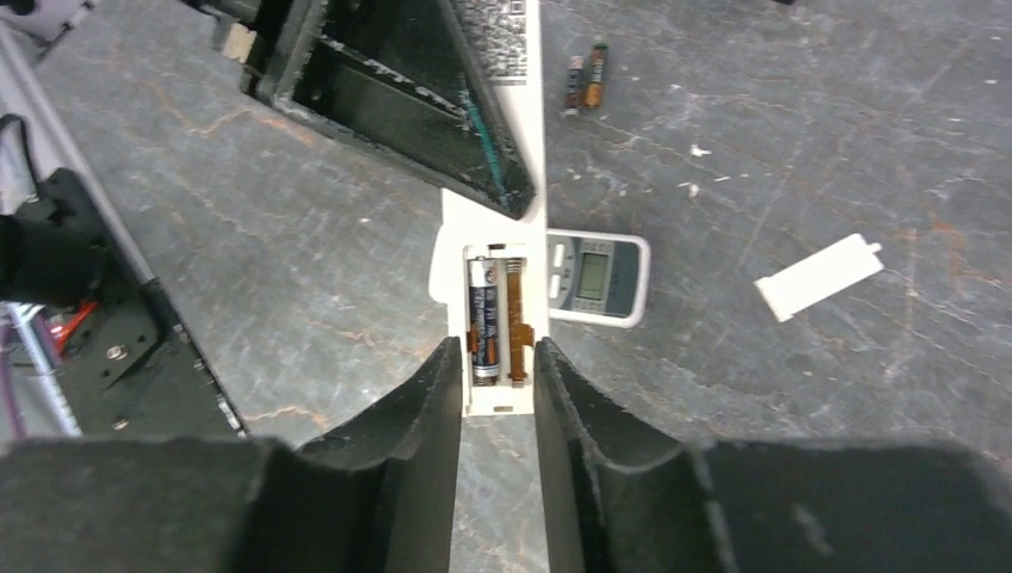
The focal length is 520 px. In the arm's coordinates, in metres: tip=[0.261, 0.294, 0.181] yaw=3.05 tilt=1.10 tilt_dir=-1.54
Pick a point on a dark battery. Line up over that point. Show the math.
Dark battery: pixel (482, 281)
Going straight down, the gripper lands at: (520, 353)
Error right in the image ~ -0.011 m
Error up in the image ~ 0.024 m
Image right, in the arm's axes = (cos(yaw), sin(yaw)) = (cos(3.05), sin(3.05)) = (-0.996, 0.091)
Image up, in the arm's axes = (-sin(yaw), cos(yaw)) = (-0.091, -0.996)
Move = error right * image right + error up * image up = -0.011 * (-0.996, 0.091) + 0.024 * (-0.091, -0.996) = (0.009, -0.025) m
Target = tip + move = (0.261, 0.294) + (0.009, -0.025) = (0.270, 0.269) m
Distance to move = sqrt(0.009**2 + (-0.025)**2) = 0.027 m
Lined up before moving (within 0.02 m)? 0.027 >= 0.02, so no
